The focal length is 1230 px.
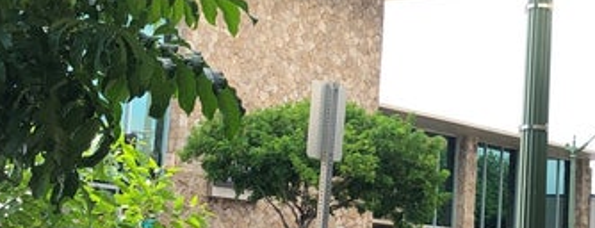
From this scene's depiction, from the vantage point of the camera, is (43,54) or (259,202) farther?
(259,202)

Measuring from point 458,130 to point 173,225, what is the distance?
132 feet

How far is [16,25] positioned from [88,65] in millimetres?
233

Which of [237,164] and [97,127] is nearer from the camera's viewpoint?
[97,127]

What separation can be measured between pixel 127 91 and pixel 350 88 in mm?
34768

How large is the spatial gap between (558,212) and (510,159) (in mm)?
4628

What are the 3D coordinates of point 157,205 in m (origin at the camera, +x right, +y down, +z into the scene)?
(-0.64, 0.42, 5.79)

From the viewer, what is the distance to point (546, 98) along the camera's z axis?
713cm

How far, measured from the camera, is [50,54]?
3.50m

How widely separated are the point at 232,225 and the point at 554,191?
22138 mm

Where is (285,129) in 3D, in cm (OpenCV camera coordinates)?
(-29, 39, 3186)

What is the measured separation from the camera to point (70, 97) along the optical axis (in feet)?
11.6

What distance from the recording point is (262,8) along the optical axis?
3543cm

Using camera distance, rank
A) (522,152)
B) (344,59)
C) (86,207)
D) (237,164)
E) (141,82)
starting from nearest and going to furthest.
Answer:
1. (141,82)
2. (86,207)
3. (522,152)
4. (237,164)
5. (344,59)

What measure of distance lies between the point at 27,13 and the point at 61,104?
300 mm

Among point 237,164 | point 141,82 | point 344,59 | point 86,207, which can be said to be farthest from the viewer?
point 344,59

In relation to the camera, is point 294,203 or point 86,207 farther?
point 294,203

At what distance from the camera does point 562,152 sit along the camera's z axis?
52049mm

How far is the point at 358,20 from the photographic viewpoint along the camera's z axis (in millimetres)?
38900

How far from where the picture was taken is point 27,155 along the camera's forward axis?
3.62 metres

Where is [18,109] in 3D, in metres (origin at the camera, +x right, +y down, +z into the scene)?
(-0.77, -0.01, 3.54)

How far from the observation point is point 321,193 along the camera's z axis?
844 centimetres

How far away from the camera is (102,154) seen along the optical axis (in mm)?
3526
